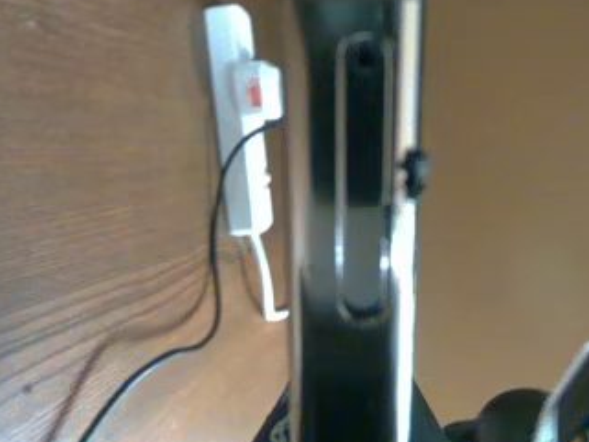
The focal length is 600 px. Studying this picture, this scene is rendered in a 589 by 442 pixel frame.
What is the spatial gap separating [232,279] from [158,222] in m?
0.135

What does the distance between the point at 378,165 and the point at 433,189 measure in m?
0.824

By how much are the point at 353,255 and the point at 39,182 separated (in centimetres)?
28.1

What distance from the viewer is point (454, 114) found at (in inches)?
32.69

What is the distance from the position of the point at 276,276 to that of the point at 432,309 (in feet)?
1.068

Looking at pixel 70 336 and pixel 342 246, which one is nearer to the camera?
pixel 342 246

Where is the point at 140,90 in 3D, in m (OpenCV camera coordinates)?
(-0.102, -0.088, 0.409)

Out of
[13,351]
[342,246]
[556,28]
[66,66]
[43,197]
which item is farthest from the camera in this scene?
[556,28]

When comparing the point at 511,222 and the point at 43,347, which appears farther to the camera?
the point at 511,222

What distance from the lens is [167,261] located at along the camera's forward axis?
0.428 m

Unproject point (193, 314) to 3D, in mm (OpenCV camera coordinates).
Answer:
(-73, 69, 461)

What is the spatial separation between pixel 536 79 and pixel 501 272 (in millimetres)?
280

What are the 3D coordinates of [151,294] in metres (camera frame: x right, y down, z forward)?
(-0.091, 0.047, 0.403)

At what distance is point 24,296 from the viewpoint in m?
0.292

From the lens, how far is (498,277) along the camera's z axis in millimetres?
846

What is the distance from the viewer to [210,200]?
0.507m

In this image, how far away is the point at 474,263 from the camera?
0.853m

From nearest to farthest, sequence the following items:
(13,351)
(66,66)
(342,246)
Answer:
(342,246), (13,351), (66,66)

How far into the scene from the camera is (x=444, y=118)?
2.740 feet

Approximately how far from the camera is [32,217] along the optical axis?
29.9 cm

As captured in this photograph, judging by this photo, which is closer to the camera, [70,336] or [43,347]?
[43,347]

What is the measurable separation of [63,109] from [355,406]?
1.003ft

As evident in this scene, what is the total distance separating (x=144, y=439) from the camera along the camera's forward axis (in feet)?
1.251
